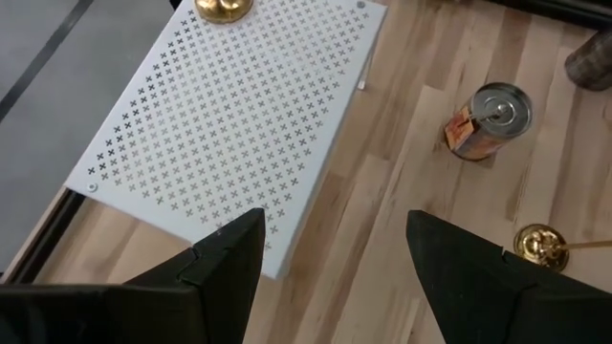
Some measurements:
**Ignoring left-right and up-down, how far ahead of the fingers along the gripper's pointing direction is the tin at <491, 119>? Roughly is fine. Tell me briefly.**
I'd say 288 mm.

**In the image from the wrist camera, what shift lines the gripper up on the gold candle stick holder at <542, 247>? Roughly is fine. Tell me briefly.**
299 mm right and 174 mm down.

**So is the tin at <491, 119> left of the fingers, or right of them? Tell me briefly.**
Right for the tin at <491, 119>.

